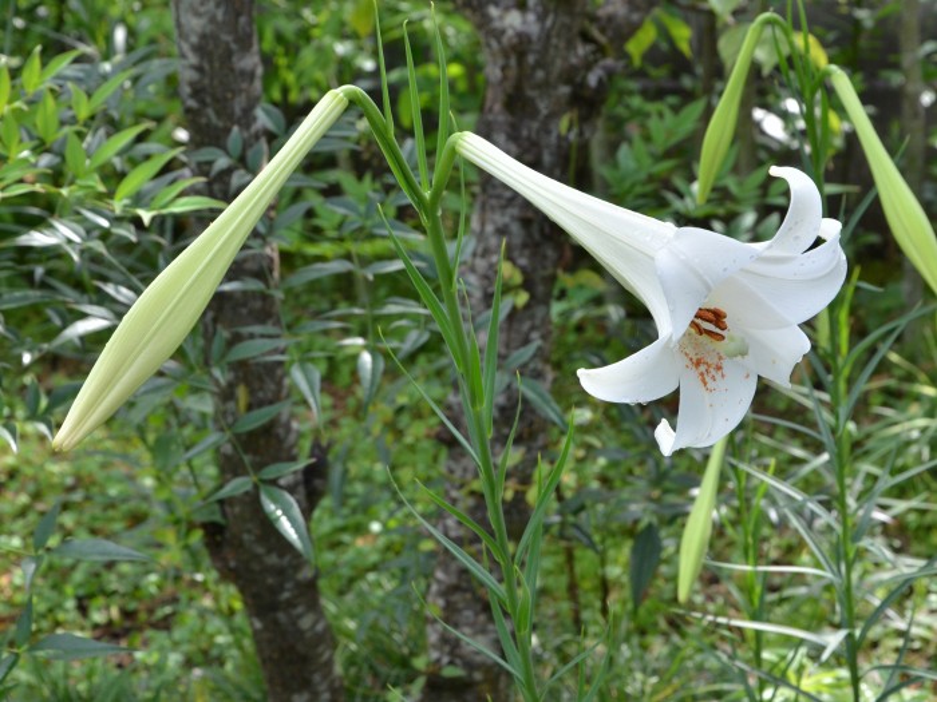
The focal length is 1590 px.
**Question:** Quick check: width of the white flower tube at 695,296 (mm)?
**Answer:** about 100mm

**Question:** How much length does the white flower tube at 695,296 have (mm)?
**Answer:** about 149mm

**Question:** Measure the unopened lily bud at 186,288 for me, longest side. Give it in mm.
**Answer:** about 156mm

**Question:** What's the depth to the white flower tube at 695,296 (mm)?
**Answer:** about 549mm

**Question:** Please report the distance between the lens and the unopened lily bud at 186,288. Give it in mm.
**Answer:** about 548mm

